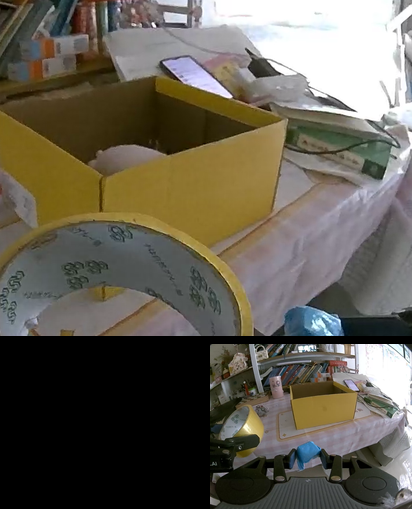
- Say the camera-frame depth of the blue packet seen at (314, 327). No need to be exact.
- 20 cm
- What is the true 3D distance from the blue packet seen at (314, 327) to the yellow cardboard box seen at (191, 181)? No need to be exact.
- 19 cm
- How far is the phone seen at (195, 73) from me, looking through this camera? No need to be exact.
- 84 cm
